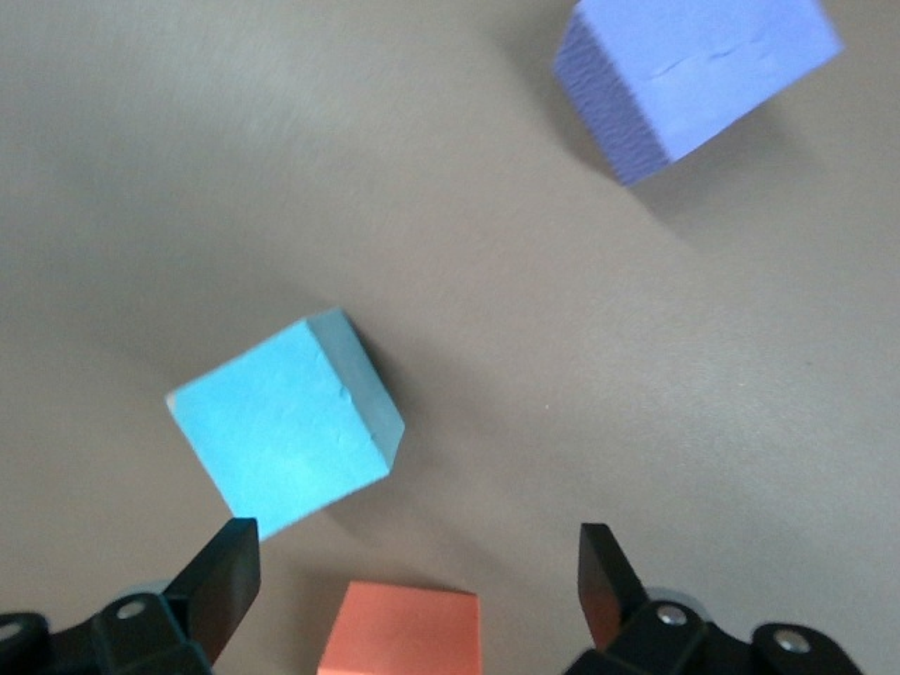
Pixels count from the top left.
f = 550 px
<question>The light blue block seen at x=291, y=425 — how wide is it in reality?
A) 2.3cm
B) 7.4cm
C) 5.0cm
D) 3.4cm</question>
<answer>B</answer>
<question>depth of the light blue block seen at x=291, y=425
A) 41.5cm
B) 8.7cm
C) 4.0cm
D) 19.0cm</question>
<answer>D</answer>
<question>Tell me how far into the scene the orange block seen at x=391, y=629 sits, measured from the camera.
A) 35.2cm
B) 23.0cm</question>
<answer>B</answer>
